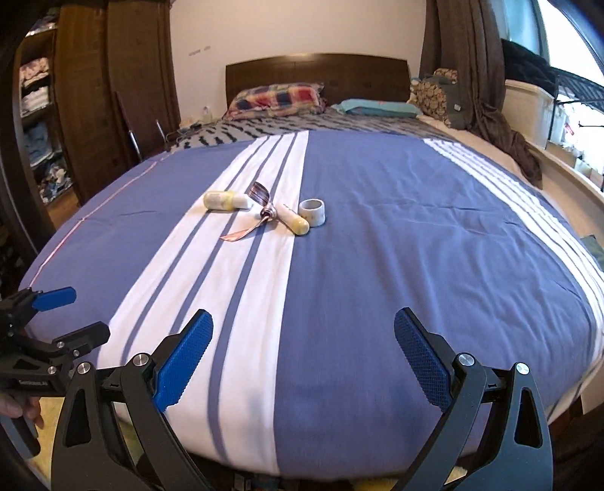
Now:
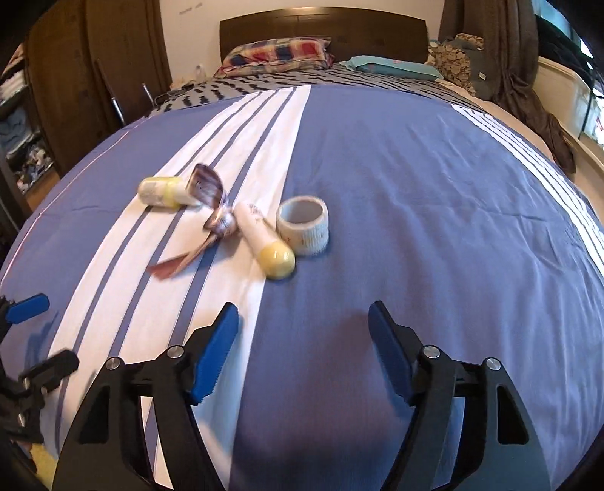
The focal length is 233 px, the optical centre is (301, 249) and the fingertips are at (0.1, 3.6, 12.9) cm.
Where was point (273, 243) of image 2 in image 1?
[298, 217]
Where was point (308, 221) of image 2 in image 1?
[315, 208]
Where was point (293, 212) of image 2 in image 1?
[307, 204]
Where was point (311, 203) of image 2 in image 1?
[316, 201]
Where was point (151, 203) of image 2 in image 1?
[212, 207]
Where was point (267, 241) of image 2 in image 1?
[295, 217]
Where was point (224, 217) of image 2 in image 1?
[271, 208]
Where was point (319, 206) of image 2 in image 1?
[320, 202]
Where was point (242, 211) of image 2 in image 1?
[279, 206]
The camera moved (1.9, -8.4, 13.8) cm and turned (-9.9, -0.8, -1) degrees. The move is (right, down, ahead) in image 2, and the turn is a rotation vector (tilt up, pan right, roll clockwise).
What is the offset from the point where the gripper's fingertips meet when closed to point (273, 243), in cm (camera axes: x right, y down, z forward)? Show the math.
Match in image 1: (298, 217)
Lens distortion: small
With the camera's turn undone = (298, 217) rotated by (9.9, 0.8, 1) degrees = (302, 175)
Parallax in y = 175 − 243 = -68 px
Pixels from centre = 175 − 249 = -74 px
Depth = (focal length × move down − pixels from centre × move ahead) / parallax = (233 × (-8.4) − (-74) × 13.8) / (-68) = (-1957.2 − (-1021.2)) / (-68) = -936 / (-68) = 13.8 cm
Right of the camera = (x − centre x) × depth / focal length = (273 − 301) × 13.8 / 233 = -1.7 cm
Down from the camera = (y − centre y) × depth / focal length = (243 − 249) × 13.8 / 233 = -0.4 cm
From the fingertips = (right, down, depth) − fingertips = (-1.7, -0.4, 13.8) − (0.1, 3.6, 12.9) = (-1.8, -4.0, 0.9) cm
Between the fingers? no
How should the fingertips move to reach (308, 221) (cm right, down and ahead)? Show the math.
Match in image 1: (315, 208)
Lens distortion: small
With the camera's turn undone = (315, 208) rotated by (9.9, 0.8, 1) degrees = (320, 165)
Parallax in y = 165 − 221 = -56 px
Pixels from centre = 165 − 249 = -84 px
Depth = (focal length × move down − pixels from centre × move ahead) / parallax = (233 × (-8.4) − (-84) × 13.8) / (-56) = (-1957.2 − (-1159.2)) / (-56) = -798 / (-56) = 14.2 cm
Right of the camera = (x − centre x) × depth / focal length = (308 − 301) × 14.2 / 233 = 0.4 cm
Down from the camera = (y − centre y) × depth / focal length = (221 − 249) × 14.2 / 233 = -1.7 cm
From the fingertips = (right, down, depth) − fingertips = (0.4, -1.7, 14.2) − (0.1, 3.6, 12.9) = (0.3, -5.3, 1.3) cm
Between the fingers? no
